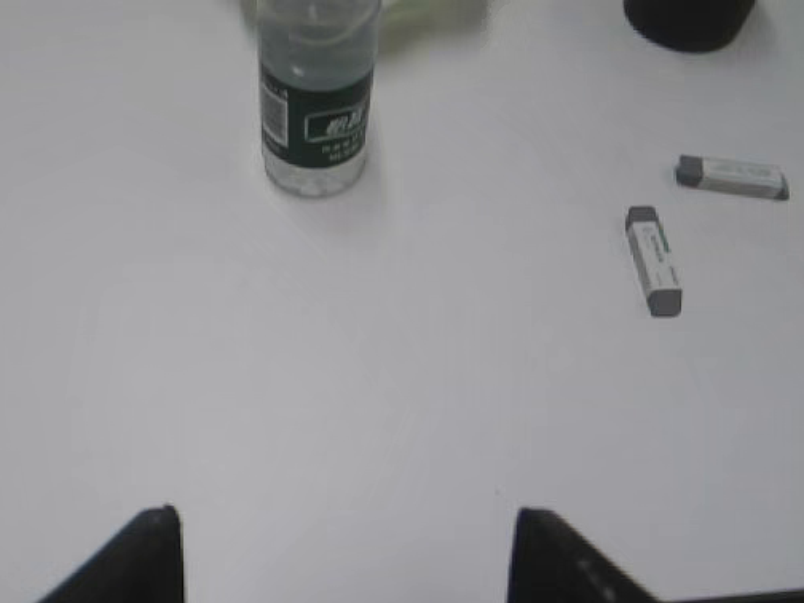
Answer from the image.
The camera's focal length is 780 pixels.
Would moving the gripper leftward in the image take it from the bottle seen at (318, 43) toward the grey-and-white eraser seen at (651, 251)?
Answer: No
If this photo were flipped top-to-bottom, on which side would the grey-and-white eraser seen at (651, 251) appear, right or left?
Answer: Right
